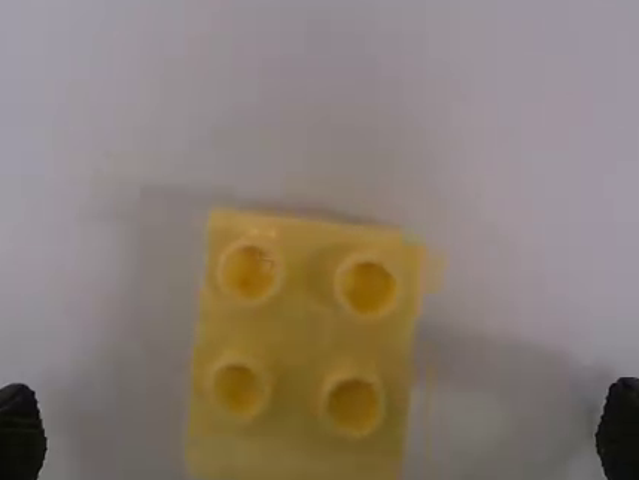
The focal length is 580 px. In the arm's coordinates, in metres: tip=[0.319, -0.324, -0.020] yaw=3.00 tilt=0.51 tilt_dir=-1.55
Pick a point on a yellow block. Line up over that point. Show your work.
Yellow block: pixel (298, 360)
Going straight down, the gripper lands at: (327, 397)
Gap right in the picture ≈ -0.003 m
Gap up in the picture ≈ 0.011 m
Picture right, in the arm's axes = (cos(yaw), sin(yaw)) = (cos(3.00), sin(3.00)) = (-0.990, 0.141)
Picture up, in the arm's axes = (-sin(yaw), cos(yaw)) = (-0.141, -0.990)
Move = gap right * picture right + gap up * picture up = -0.003 * (-0.990, 0.141) + 0.011 * (-0.141, -0.990) = (0.001, -0.011) m
Goal = tip + move = (0.319, -0.324) + (0.001, -0.011) = (0.320, -0.335) m
Length of the move = sqrt(0.001^2 + (-0.011)^2) = 0.011 m
Lined up before moving (within 0.02 m)? 0.011 < 0.02, so yes
